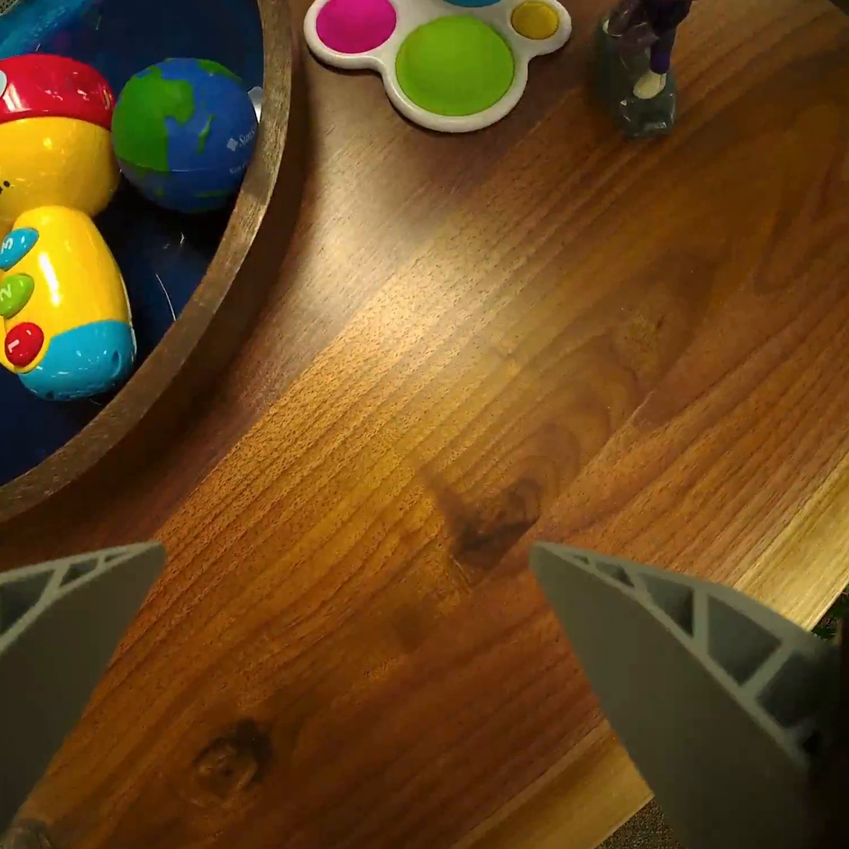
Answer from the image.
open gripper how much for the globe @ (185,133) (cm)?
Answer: 6 centimetres
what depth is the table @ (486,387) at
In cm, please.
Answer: 25 centimetres
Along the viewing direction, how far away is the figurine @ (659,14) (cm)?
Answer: 21 centimetres
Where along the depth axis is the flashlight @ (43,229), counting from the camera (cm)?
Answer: 22 centimetres
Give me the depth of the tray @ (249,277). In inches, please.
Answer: 9 inches
